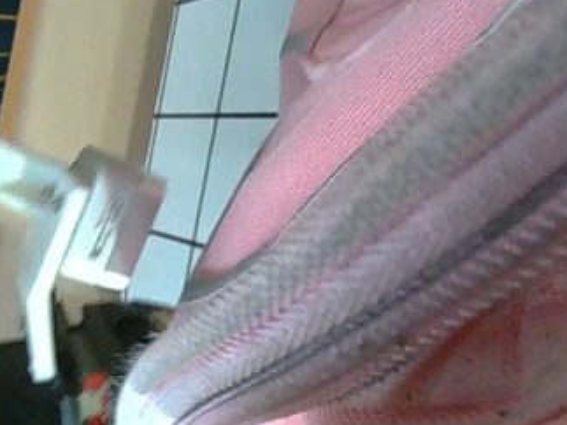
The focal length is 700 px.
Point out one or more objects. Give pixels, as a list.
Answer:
- zip track (501, 262)

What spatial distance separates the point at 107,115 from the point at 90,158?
45.7cm

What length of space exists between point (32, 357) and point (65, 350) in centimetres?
1.1

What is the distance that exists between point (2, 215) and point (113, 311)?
425 mm

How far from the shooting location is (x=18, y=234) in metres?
0.64

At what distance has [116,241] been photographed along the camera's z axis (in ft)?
0.79

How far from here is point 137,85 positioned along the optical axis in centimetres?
68.8

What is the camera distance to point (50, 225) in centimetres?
22.7

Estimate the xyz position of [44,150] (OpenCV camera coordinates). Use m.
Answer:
(-0.219, -0.056, 0.649)

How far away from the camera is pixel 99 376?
22.3 centimetres

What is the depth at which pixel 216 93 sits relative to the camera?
550 mm

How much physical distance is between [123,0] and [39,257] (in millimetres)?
501

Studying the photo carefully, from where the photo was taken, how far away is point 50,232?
22.5 cm

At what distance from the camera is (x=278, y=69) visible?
19.30 inches

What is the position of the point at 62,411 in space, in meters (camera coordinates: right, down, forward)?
(-0.073, 0.066, 0.226)
